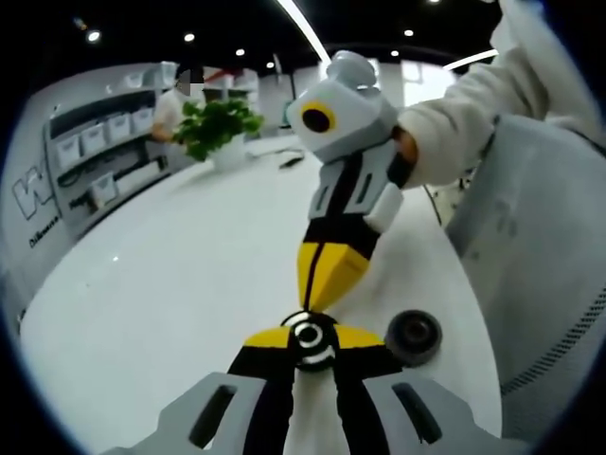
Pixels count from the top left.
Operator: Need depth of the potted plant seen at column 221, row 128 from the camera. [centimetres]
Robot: 58.7
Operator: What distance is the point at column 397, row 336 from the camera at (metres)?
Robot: 0.110
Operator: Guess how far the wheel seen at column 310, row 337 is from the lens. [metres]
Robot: 0.115
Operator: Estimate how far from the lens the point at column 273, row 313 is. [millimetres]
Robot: 162
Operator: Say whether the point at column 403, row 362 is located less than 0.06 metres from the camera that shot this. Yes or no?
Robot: no
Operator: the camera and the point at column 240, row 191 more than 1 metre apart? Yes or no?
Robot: no
